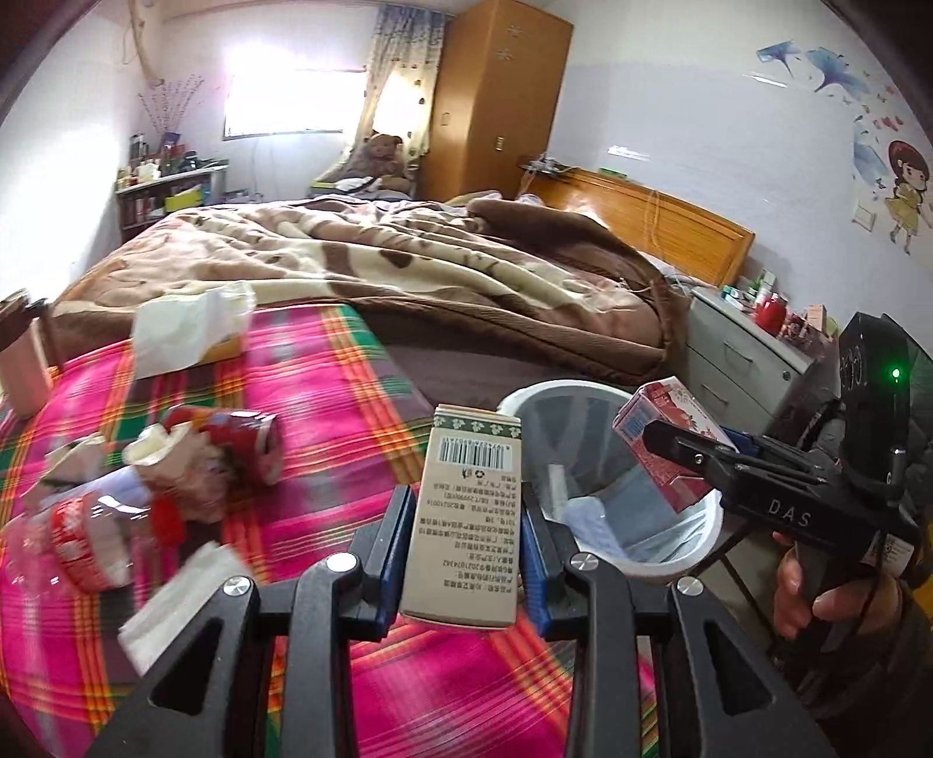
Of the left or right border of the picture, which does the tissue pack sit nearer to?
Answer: left
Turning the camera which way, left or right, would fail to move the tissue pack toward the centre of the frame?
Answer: right
